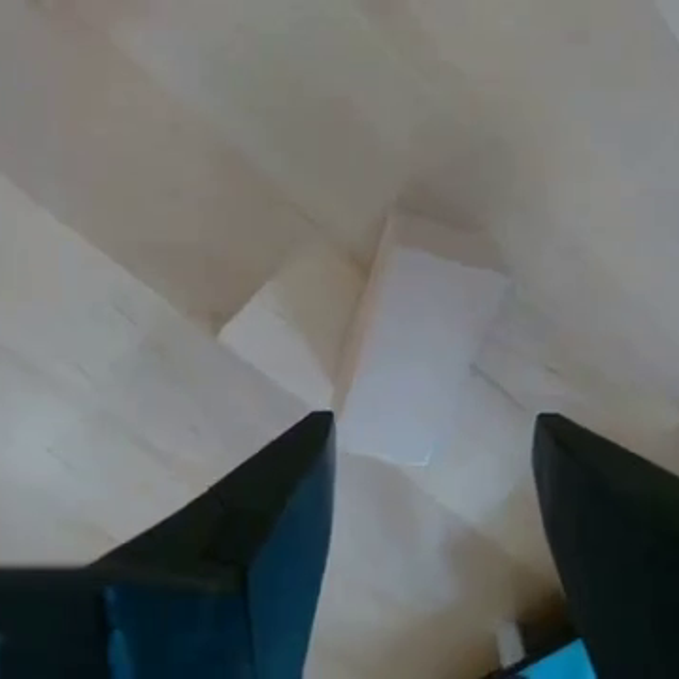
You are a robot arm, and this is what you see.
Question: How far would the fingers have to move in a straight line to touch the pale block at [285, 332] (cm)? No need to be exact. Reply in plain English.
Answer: Close to 9 cm.

